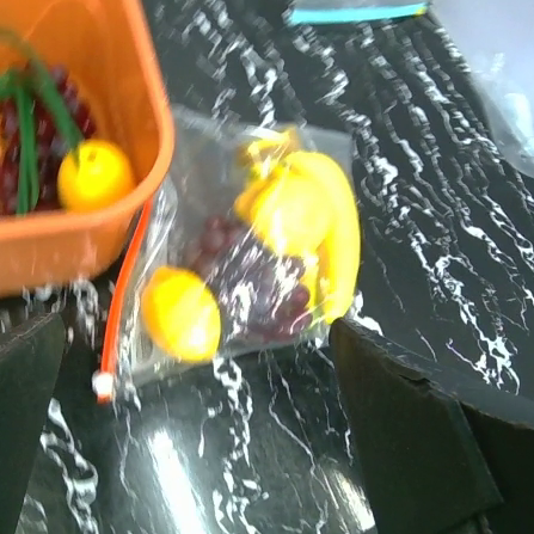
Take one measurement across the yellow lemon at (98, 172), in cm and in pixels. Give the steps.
True span ≈ 6.1 cm
Endpoints: (58, 192), (127, 158)
Span in the image = √((127 - 58)² + (192 - 158)²) = 77 px
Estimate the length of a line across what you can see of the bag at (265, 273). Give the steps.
True span ≈ 20.8 cm
Endpoints: (128, 250), (354, 289)
Span in the image = √((354 - 128)² + (289 - 250)²) = 229 px
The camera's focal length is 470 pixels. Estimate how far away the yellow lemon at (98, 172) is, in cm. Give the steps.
Depth = focal length · true span / span in the image = 470 · 6.1 / 77 = 37.2 cm
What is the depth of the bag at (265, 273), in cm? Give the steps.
Depth = focal length · true span / span in the image = 470 · 20.8 / 229 = 42.7 cm
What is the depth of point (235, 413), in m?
0.43
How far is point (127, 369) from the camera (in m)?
0.41
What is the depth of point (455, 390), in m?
0.09
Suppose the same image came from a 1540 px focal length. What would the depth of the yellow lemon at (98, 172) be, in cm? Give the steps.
Depth = focal length · true span / span in the image = 1540 · 6.1 / 77 = 122.0 cm
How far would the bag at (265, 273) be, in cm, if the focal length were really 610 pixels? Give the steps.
Depth = focal length · true span / span in the image = 610 · 20.8 / 229 = 55.4 cm
